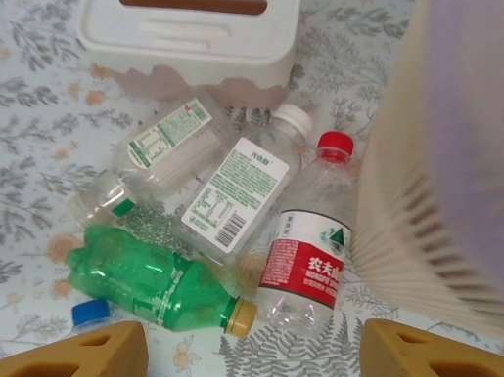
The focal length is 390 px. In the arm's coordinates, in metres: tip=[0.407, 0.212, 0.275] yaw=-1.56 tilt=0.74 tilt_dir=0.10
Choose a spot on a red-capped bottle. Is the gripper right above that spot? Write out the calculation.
Red-capped bottle: pixel (297, 293)
Where the gripper would land: (274, 320)
Error right in the image: about 0.017 m
Error up in the image: about 0.019 m
Image right, in the arm's axes = (cos(yaw), sin(yaw)) = (cos(-1.56), sin(-1.56)) = (0.011, -1.000)
Image up, in the arm's axes = (-sin(yaw), cos(yaw)) = (1.000, 0.011)
Move = error right * image right + error up * image up = 0.017 * (0.011, -1.000) + 0.019 * (1.000, 0.011) = (0.019, -0.017) m
Goal = tip + move = (0.407, 0.212) + (0.019, -0.017) = (0.426, 0.195) m
Distance to move = sqrt(0.019^2 + (-0.017)^2) = 0.025 m
Lined up (within 0.02 m)? 0.025 >= 0.02, so no
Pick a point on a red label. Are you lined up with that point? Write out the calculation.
Red label: pixel (299, 269)
Where the gripper would land: (274, 320)
Error right in the image: about 0.019 m
Error up in the image: about 0.037 m
Image right, in the arm's axes = (cos(yaw), sin(yaw)) = (cos(-1.56), sin(-1.56)) = (0.011, -1.000)
Image up, in the arm's axes = (-sin(yaw), cos(yaw)) = (1.000, 0.011)
Move = error right * image right + error up * image up = 0.019 * (0.011, -1.000) + 0.037 * (1.000, 0.011) = (0.037, -0.019) m
Goal = tip + move = (0.407, 0.212) + (0.037, -0.019) = (0.444, 0.193) m
Distance to move = sqrt(0.037^2 + (-0.019)^2) = 0.042 m
Lined up (within 0.02 m)? 0.042 >= 0.02, so no
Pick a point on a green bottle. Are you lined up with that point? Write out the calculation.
Green bottle: pixel (170, 291)
Where the gripper would land: (274, 320)
Error right in the image: about -0.080 m
Error up in the image: about 0.022 m
Image right, in the arm's axes = (cos(yaw), sin(yaw)) = (cos(-1.56), sin(-1.56)) = (0.011, -1.000)
Image up, in the arm's axes = (-sin(yaw), cos(yaw)) = (1.000, 0.011)
Move = error right * image right + error up * image up = -0.080 * (0.011, -1.000) + 0.022 * (1.000, 0.011) = (0.021, 0.080) m
Goal = tip + move = (0.407, 0.212) + (0.021, 0.080) = (0.428, 0.292) m
Distance to move = sqrt(0.021^2 + 0.080^2) = 0.083 m
Lined up (within 0.02 m)? 0.083 >= 0.02, so no
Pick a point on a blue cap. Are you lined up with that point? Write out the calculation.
Blue cap: pixel (90, 311)
Where the gripper would land: (274, 320)
Error right in the image: about -0.154 m
Error up in the image: about 0.007 m
Image right, in the arm's axes = (cos(yaw), sin(yaw)) = (cos(-1.56), sin(-1.56)) = (0.011, -1.000)
Image up, in the arm's axes = (-sin(yaw), cos(yaw)) = (1.000, 0.011)
Move = error right * image right + error up * image up = -0.154 * (0.011, -1.000) + 0.007 * (1.000, 0.011) = (0.005, 0.154) m
Goal = tip + move = (0.407, 0.212) + (0.005, 0.154) = (0.412, 0.366) m
Distance to move = sqrt(0.005^2 + 0.154^2) = 0.154 m
Lined up (within 0.02 m)? 0.154 >= 0.02, so no
